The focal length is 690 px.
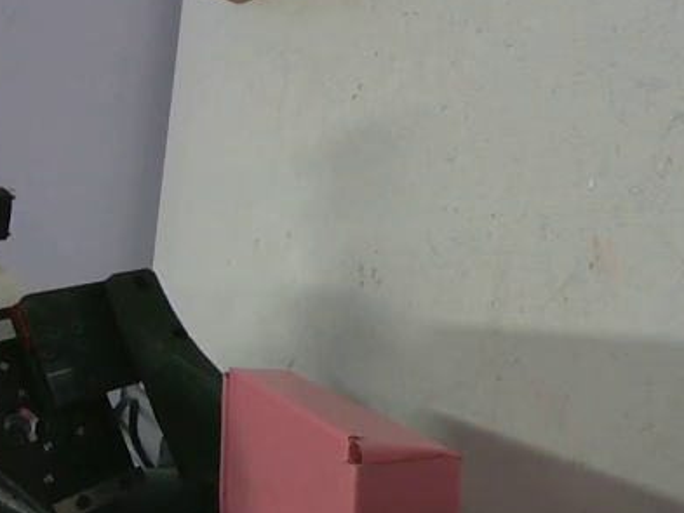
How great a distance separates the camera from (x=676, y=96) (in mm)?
174

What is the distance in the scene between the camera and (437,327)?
0.839 ft

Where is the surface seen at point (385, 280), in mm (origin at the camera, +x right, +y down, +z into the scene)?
(19, 10, 289)

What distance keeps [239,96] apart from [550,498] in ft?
1.104

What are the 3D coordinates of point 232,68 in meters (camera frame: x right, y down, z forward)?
(-0.073, -0.127, 0.473)

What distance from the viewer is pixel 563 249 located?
0.670ft

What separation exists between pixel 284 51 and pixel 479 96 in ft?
0.604

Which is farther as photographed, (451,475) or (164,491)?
(164,491)

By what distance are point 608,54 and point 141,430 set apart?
393 millimetres

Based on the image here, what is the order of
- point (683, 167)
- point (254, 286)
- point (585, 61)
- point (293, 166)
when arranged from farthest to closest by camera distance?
1. point (254, 286)
2. point (293, 166)
3. point (585, 61)
4. point (683, 167)

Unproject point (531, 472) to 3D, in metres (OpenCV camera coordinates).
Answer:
(0.060, 0.068, 0.209)

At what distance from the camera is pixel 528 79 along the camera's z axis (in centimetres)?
22.2

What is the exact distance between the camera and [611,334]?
18.7 centimetres

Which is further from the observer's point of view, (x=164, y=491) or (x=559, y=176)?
(x=164, y=491)

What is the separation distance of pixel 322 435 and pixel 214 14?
44.4cm

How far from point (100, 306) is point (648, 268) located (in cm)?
21.8

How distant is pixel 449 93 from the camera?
0.259 m

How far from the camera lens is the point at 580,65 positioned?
0.666ft

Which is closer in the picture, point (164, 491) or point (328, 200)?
point (164, 491)

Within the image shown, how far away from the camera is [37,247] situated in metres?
0.718

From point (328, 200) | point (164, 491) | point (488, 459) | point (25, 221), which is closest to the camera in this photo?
point (488, 459)

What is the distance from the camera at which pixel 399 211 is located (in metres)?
0.283

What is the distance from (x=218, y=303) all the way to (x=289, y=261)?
0.111m
